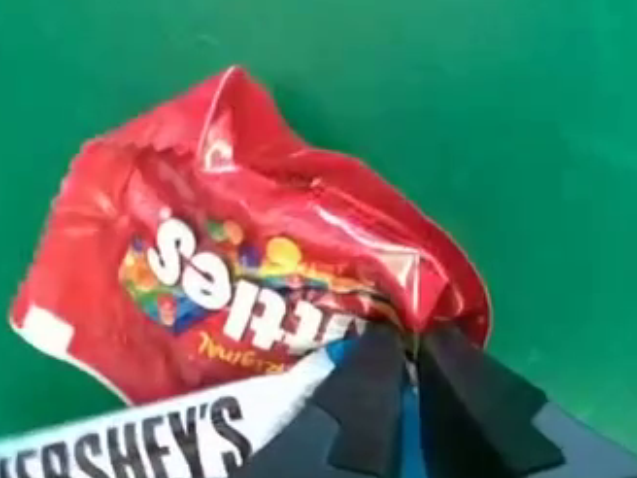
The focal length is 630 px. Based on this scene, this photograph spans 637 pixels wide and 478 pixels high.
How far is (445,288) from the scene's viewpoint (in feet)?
0.327

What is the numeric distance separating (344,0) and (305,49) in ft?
0.034

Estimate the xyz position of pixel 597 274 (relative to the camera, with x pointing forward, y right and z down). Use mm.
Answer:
(105, 48, 6)

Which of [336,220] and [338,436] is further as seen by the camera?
[336,220]

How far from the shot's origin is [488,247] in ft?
0.358

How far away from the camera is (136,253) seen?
0.111 m

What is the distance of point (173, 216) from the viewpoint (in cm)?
10.8

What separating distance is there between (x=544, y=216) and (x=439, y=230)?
20 mm

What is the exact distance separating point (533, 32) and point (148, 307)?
3.15 inches

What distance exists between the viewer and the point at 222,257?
0.106 meters

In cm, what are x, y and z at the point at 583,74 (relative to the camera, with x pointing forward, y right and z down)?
(10.0, 4.3, -2.7)

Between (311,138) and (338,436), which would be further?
(311,138)

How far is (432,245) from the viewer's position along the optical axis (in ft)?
0.328

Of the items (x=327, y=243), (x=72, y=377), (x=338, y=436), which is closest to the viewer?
(x=338, y=436)

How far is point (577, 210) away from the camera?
0.104 m

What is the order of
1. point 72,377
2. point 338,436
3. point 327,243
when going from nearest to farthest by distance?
point 338,436, point 327,243, point 72,377

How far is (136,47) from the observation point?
0.118 metres

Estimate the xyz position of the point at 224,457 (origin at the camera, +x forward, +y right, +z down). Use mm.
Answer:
(106, -15, 36)

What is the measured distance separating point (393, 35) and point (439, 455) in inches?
2.65

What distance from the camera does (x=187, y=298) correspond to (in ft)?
0.361

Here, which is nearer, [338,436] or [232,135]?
[338,436]
